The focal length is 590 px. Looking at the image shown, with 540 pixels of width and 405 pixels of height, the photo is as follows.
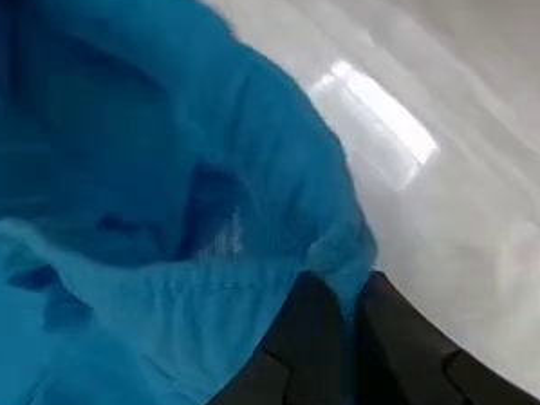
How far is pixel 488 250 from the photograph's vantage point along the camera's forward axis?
227 millimetres

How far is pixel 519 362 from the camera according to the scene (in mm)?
224

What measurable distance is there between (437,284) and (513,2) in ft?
0.38

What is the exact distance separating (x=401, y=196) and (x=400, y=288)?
0.119 feet

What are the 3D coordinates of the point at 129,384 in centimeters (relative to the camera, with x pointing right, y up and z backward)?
(-5.1, -6.6, -21.3)

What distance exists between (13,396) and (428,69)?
20.4 cm

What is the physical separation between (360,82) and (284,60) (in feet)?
0.10

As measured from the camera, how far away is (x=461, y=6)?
231mm

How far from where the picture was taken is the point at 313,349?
73mm

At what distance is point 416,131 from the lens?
0.761ft

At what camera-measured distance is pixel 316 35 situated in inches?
9.38

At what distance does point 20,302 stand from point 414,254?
0.15 m

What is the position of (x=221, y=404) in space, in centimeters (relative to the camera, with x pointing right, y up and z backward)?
(-0.5, -2.1, -6.1)

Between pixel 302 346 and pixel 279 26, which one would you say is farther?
pixel 279 26

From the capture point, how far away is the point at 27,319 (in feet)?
0.74

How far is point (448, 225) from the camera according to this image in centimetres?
22.9

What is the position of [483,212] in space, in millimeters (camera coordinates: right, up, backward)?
(84, -4, -228)

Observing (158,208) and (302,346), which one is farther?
(158,208)

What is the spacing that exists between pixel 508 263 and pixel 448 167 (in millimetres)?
44

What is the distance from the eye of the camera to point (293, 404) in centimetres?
6.0
